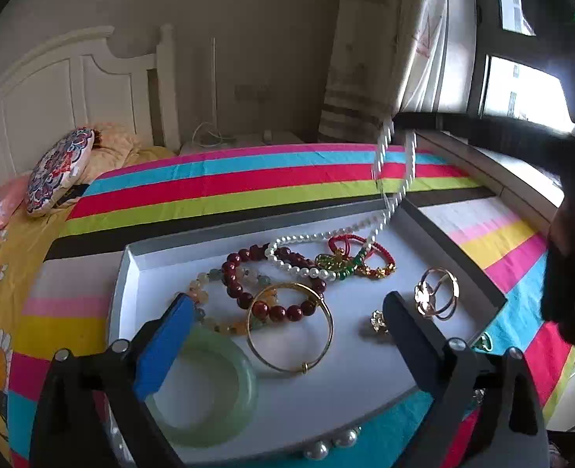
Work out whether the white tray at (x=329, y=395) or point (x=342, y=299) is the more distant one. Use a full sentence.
Of the white tray at (x=329, y=395) and point (x=342, y=299), the one farther from the camera is point (x=342, y=299).
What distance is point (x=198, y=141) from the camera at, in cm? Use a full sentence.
In this image, the depth of point (x=198, y=141) is roughly 92.7 cm.
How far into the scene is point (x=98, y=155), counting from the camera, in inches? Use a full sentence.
Seen from the camera, point (x=98, y=155) lies at a depth of 24.5 in.
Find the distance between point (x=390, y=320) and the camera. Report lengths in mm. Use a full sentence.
From the lens, point (x=390, y=320) is about 99 mm away.
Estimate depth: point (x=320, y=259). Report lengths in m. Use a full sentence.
From the lens, point (x=320, y=259) is about 0.203 m away.
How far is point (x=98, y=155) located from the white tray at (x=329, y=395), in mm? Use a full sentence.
A straight line from point (x=98, y=155) to the white tray at (x=329, y=395) would be 931 mm long.
